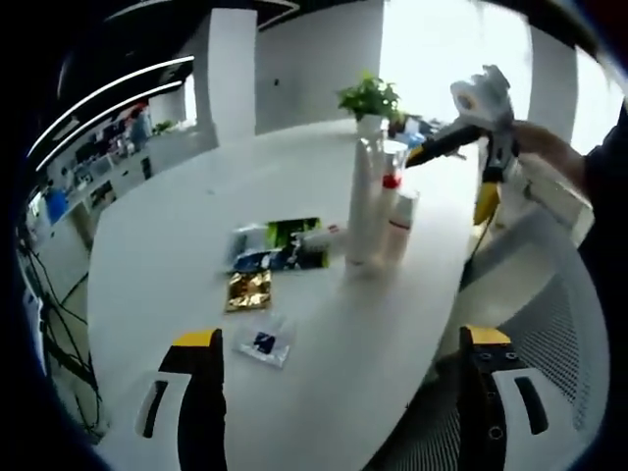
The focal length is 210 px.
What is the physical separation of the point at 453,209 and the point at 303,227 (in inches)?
13.85

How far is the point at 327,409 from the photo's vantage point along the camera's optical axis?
0.150 meters

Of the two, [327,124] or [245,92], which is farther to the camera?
[245,92]

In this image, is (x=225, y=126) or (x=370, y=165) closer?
(x=370, y=165)

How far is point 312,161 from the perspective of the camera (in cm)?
63.9

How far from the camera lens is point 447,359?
7.38 inches

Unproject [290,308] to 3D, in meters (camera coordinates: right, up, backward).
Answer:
(-0.052, -0.081, -0.240)

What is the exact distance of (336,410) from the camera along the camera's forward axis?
15.0 cm

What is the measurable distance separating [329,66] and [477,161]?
2210 millimetres

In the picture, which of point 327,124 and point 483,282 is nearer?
point 483,282

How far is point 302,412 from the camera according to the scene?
0.147 metres

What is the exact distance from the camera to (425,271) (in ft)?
0.945

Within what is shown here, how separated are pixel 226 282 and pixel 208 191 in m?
0.348

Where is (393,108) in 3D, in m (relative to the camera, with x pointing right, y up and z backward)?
(0.316, 0.699, -0.901)

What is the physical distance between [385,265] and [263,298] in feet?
0.578

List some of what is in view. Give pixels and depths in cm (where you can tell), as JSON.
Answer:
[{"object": "red band", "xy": [392, 182]}, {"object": "tall white tube", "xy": [363, 201], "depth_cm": 19.8}, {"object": "white table", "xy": [157, 256], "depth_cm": 29.3}, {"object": "shorter capped bottle", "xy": [402, 224], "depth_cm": 23.3}]

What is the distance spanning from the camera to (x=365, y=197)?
19.5 centimetres

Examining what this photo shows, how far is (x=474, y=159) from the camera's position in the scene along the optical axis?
90.1 centimetres
